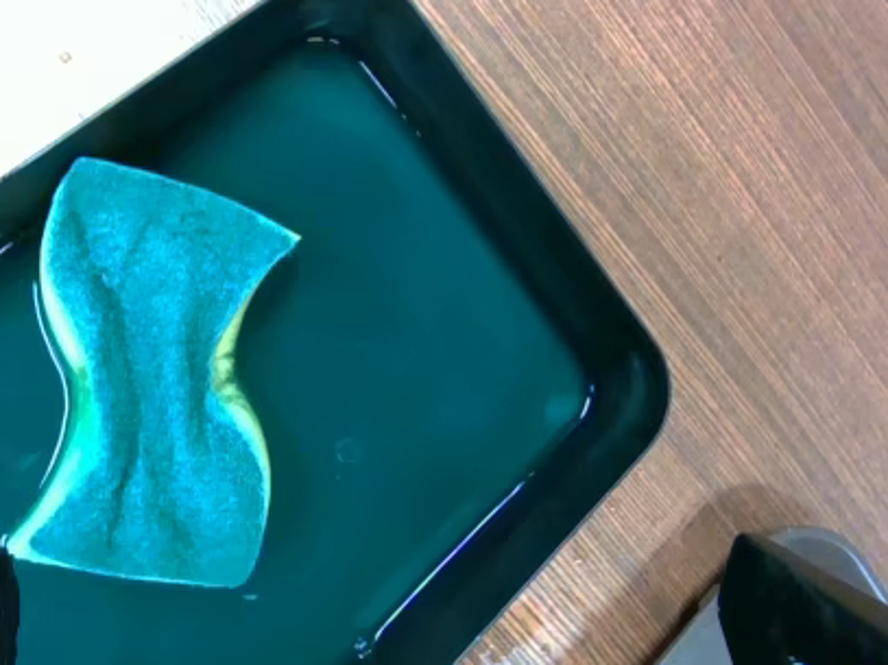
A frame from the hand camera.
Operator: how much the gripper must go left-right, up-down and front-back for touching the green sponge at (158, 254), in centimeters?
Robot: 5.8 cm left, then 0.4 cm up, then 11.4 cm forward
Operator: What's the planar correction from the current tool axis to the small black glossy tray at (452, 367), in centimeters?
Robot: 3.1 cm right, then 5.5 cm down
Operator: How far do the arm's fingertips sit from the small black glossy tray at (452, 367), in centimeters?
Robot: roughly 16.7 cm
